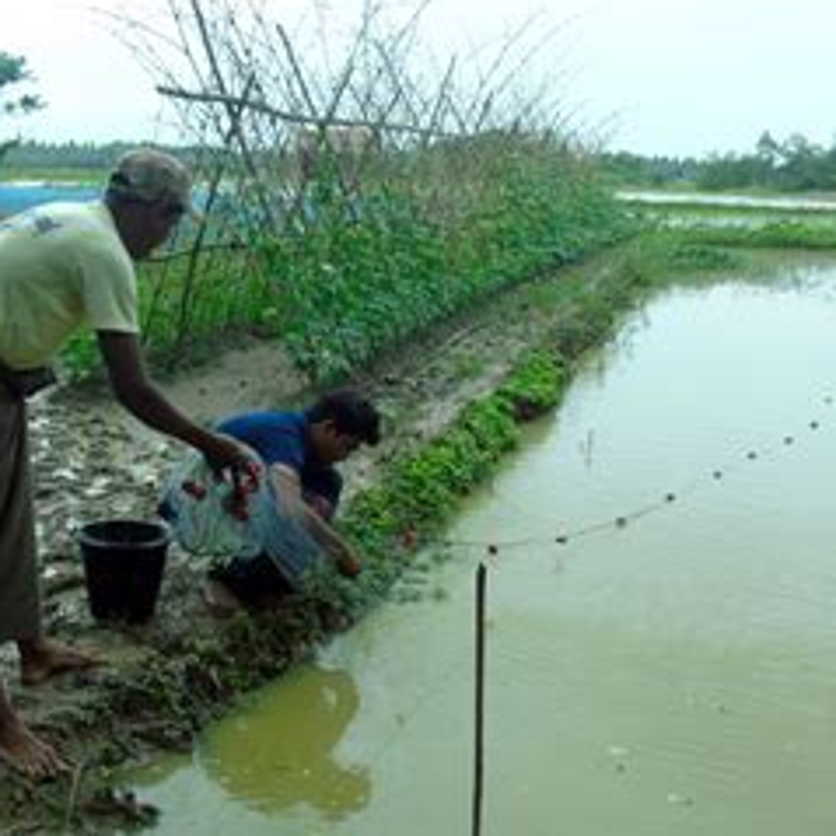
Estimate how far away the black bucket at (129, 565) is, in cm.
386.3
